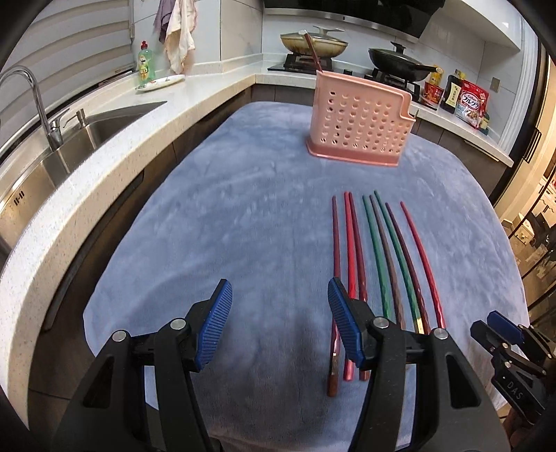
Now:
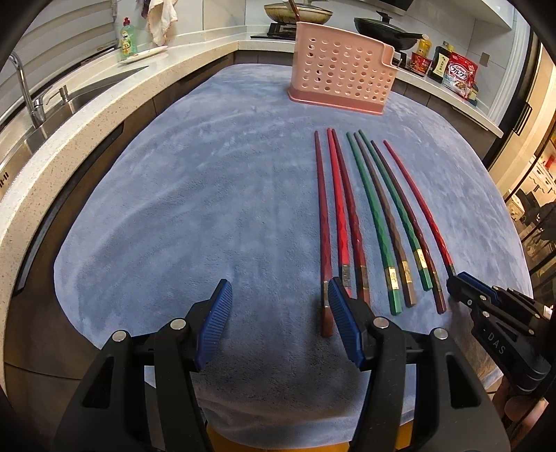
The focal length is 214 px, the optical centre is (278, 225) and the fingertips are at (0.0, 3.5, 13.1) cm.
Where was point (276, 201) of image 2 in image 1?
[295, 279]
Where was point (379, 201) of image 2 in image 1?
[388, 273]
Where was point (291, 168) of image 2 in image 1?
[309, 242]
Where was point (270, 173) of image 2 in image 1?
[290, 248]
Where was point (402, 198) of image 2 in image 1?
[409, 267]
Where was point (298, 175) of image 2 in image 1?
[316, 250]
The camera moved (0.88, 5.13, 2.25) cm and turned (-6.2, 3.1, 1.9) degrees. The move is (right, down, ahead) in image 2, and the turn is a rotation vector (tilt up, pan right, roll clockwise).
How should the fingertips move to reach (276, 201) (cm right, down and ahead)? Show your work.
Match in image 1: (295, 279)
Lens distortion: small
Corrected for the turn = (295, 279) rotated by (6.2, -3.1, -1.9) degrees = (285, 254)
Parallax in y = 254 - 201 = 53 px
Pixels from centre = 254 - 225 = 29 px
Depth = (focal length * move down - pixels from centre * move ahead) / parallax = (214 * 5.13 - 29 * 2.25) / 53 = (1097.82 - 65.25) / 53 = 1032.57 / 53 = 19.5 cm
Right of the camera = (x - centre x) * depth / focal length = (276 - 278) * 19.5 / 214 = -0.2 cm
Down from the camera = (y - centre y) * depth / focal length = (201 - 225) * 19.5 / 214 = -2.2 cm
Offset = (right, down, depth) - fingertips = (-0.2, -2.2, 19.5) - (0.0, 3.5, 13.1) = (-0.2, -5.7, 6.4) cm
Would the fingertips close on that exact spot? no
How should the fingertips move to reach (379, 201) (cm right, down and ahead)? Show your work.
Match in image 1: (388, 273)
Lens distortion: too large to triangulate
Depth by eye ≈ 20.4 cm
Right of the camera ≈ 10.4 cm
Down from the camera ≈ -2.5 cm
Offset = (right, down, depth) - fingertips = (10.4, -2.5, 20.4) - (0.0, 3.5, 13.1) = (10.4, -6.0, 7.3) cm
Would the fingertips close on that exact spot? no
